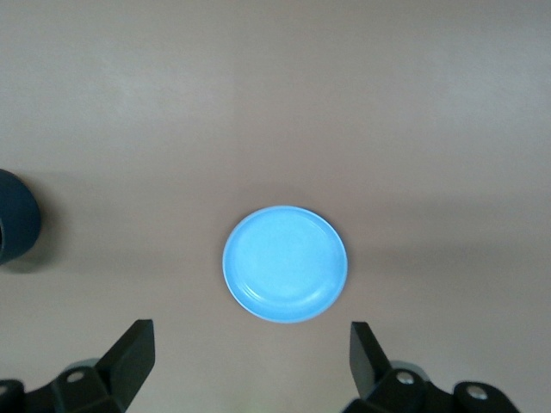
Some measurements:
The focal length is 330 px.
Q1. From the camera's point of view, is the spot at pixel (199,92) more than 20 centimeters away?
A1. Yes

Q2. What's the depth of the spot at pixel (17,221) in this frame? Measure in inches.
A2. About 20 inches

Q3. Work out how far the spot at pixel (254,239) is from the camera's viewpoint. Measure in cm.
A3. About 54 centimeters

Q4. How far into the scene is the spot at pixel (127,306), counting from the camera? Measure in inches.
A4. About 23 inches

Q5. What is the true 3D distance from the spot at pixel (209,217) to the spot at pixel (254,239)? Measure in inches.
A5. About 3 inches

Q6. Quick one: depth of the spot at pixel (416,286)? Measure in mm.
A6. About 544 millimeters

